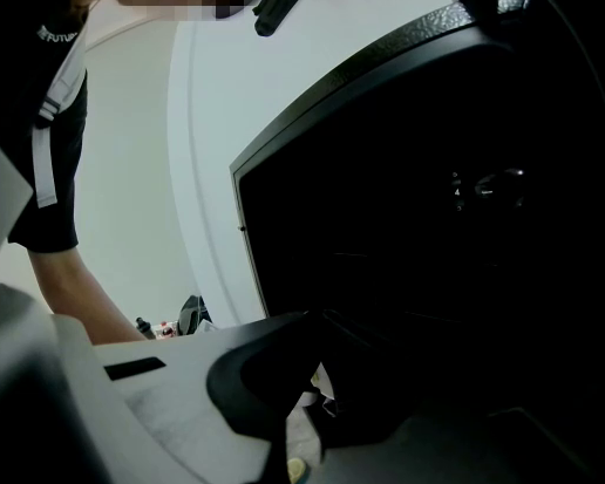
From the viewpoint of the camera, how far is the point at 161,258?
2.673ft

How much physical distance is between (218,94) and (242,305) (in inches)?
34.57

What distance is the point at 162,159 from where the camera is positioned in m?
0.737

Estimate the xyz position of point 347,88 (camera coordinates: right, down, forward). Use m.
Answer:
(0.030, -0.110, 0.097)

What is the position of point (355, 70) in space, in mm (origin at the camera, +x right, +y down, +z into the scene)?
(34, -118, 87)

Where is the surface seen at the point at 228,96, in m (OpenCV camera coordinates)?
(-0.322, -0.584, 0.571)

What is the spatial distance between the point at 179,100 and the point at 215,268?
2.347 feet

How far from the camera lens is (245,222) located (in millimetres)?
285

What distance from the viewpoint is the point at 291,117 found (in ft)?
0.485

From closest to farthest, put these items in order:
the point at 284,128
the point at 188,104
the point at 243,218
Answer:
the point at 284,128 → the point at 243,218 → the point at 188,104

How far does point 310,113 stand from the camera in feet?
0.429

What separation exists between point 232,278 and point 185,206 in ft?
1.072

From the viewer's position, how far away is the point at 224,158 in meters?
0.612

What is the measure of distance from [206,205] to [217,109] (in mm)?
393

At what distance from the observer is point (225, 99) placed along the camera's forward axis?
57.2 centimetres

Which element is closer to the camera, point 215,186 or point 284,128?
point 284,128

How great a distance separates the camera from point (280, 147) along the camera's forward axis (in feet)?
0.570

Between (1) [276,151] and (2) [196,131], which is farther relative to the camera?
(2) [196,131]

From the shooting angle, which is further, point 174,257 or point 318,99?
point 174,257

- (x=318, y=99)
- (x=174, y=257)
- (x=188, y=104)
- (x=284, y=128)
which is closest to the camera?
(x=318, y=99)

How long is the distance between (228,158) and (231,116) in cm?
18.0

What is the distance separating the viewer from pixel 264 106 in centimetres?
60.2

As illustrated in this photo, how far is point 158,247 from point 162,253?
0.036m
